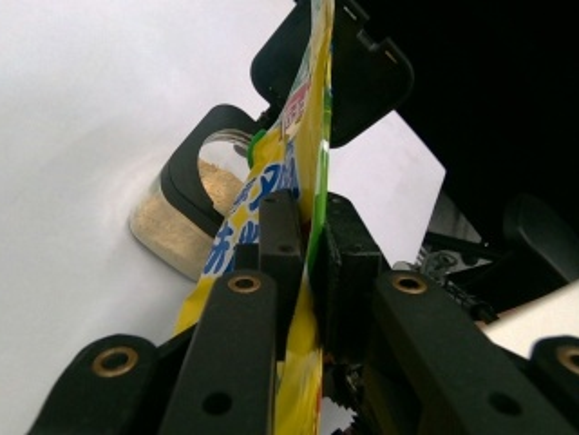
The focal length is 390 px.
1. Which is the far one, the point at (11, 145) or the point at (370, 169)?
a. the point at (11, 145)
b. the point at (370, 169)
b
2. Depth of the point at (160, 231) from the viewer?
a. 71.6 cm
b. 13.2 cm
c. 23.2 cm
d. 40.8 cm
c
3. Tell me how far into the scene the point at (201, 93) sits, measured from the camera.
a. 32.4 cm
b. 20.3 cm
a
